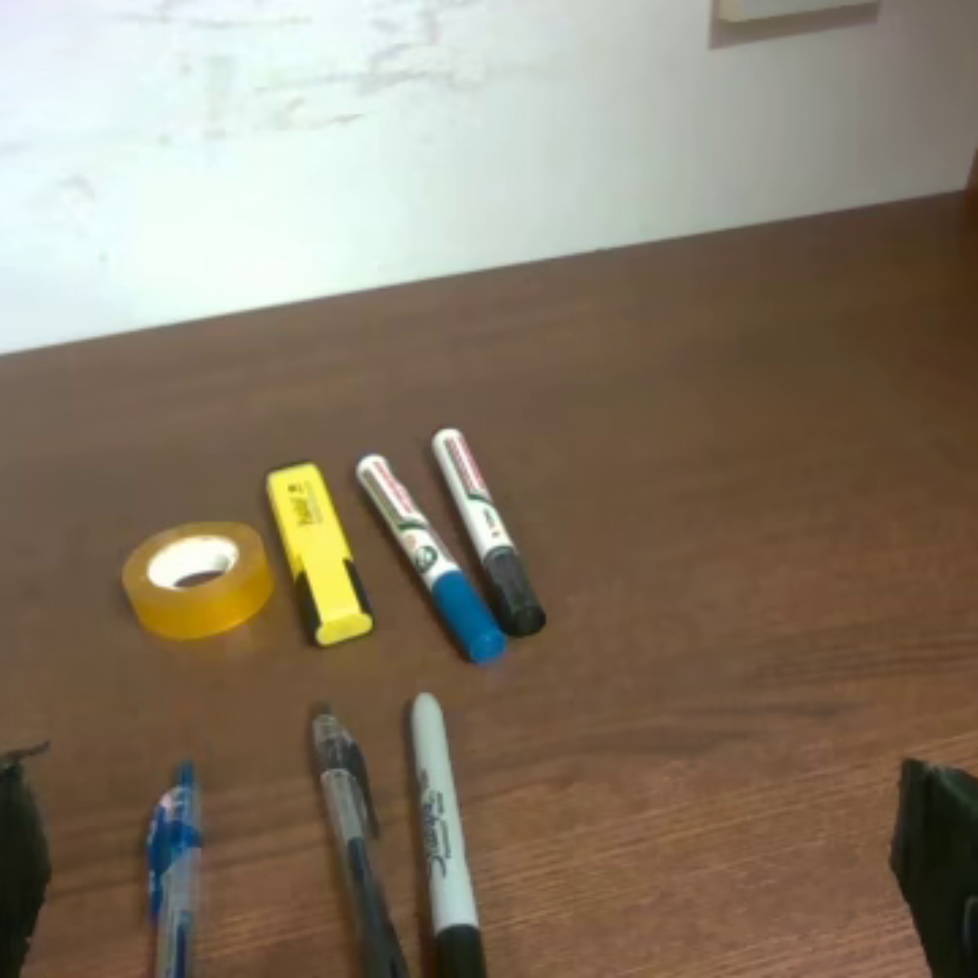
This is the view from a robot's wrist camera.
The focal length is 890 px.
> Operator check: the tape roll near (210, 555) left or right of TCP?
Left
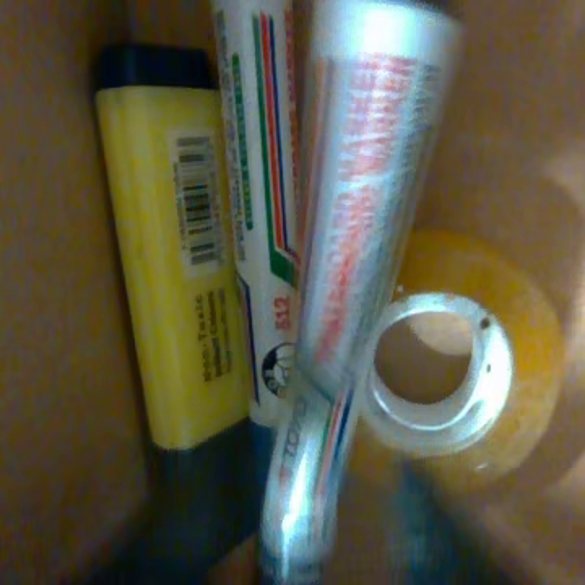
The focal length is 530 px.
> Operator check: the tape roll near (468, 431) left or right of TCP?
Right
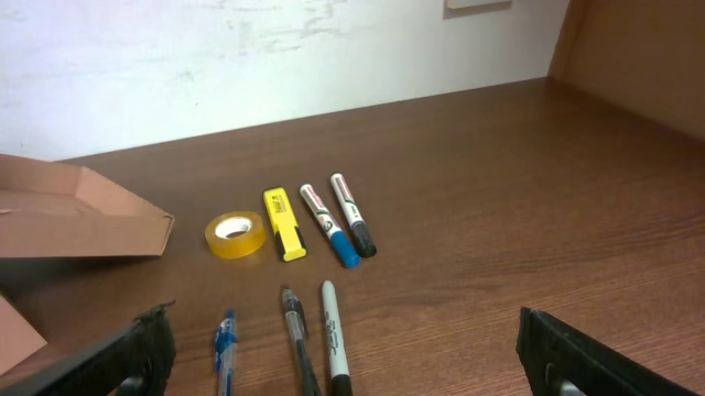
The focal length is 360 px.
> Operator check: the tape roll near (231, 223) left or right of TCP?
Left
